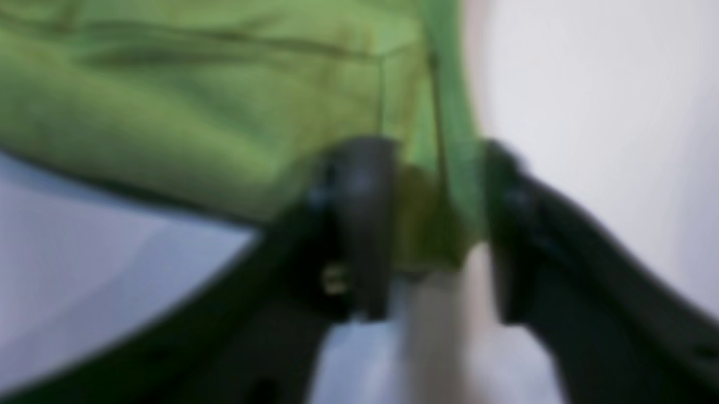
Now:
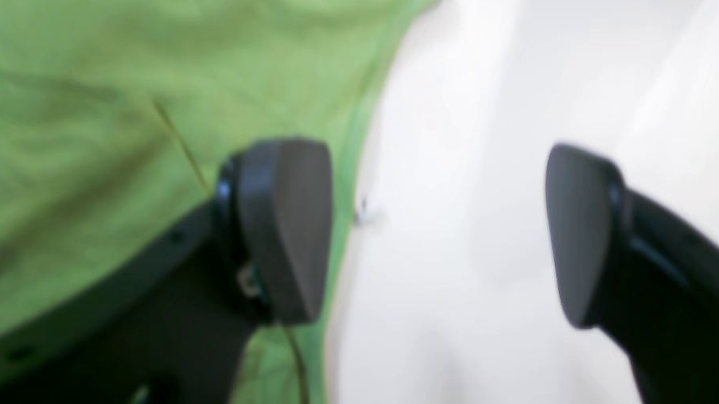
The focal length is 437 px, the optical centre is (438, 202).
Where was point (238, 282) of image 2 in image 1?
on the gripper
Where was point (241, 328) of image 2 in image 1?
on the gripper
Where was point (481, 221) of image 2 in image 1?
[692, 227]
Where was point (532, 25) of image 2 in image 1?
out of view
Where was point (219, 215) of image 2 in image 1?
on the gripper
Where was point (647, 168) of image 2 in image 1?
out of view
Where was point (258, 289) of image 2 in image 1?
on the gripper
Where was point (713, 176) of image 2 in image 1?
out of view
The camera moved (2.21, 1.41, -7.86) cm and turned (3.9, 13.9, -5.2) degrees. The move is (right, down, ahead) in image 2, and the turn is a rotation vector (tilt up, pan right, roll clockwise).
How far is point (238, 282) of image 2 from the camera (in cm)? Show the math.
Match in image 1: it moves with the camera, so can't triangulate
Depth ≈ 8.2 cm
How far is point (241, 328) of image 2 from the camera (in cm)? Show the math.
Match in image 1: it moves with the camera, so can't triangulate
Depth ≈ 8.5 cm
